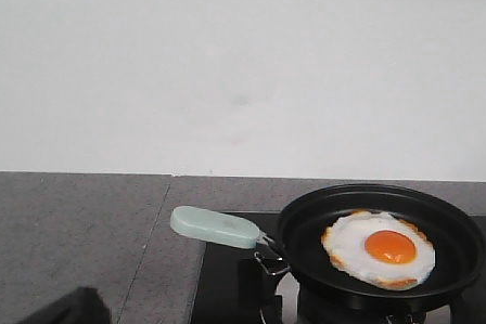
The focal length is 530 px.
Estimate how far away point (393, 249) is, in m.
0.42
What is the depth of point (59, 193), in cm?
64.0
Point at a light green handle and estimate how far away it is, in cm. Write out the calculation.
Pixel: (200, 223)
Edges: (172, 217), (259, 237)
Span in the image = sqrt((259 - 172)^2 + (237 - 217)^2) = 89 px
Actual span: about 6.4 cm
Distance from the camera = focal length * actual span / span in the image = 530 * 6.4 / 89 = 38.1 cm
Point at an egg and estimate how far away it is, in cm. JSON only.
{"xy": [379, 248], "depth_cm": 42.0}
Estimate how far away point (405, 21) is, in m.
0.61
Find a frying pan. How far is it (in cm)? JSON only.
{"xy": [456, 236], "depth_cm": 44.7}
